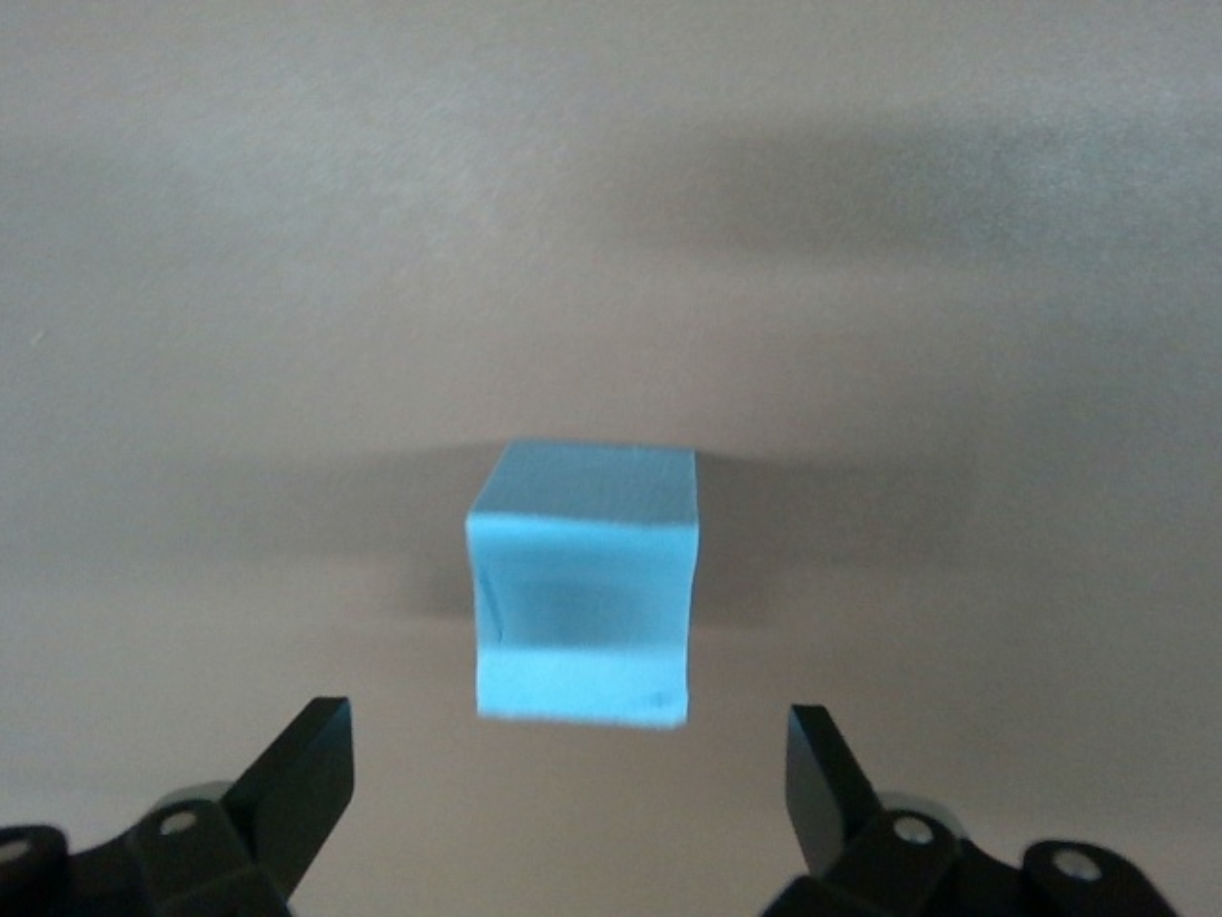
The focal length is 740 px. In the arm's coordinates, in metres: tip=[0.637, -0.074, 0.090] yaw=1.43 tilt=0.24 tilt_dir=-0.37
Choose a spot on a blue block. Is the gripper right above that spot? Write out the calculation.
Blue block: at (581, 583)
Going straight down, the gripper lands at: (582, 674)
Error right in the picture ≈ 0.000 m
Error up in the picture ≈ 0.026 m
Picture right, in the arm's axes = (cos(yaw), sin(yaw)) = (cos(1.43), sin(1.43)) = (0.140, 0.990)
Picture up, in the arm's axes = (-sin(yaw), cos(yaw)) = (-0.990, 0.140)
Move = error right × picture right + error up × picture up = 0.000 × (0.140, 0.990) + 0.026 × (-0.990, 0.140) = (-0.026, 0.004) m
Goal = tip + move = (0.637, -0.074) + (-0.026, 0.004) = (0.611, -0.070) m
Length of the move = √((-0.026)² + 0.004²) = 0.026 m
Lined up (within 0.02 m)? 0.026 ≥ 0.02, so no
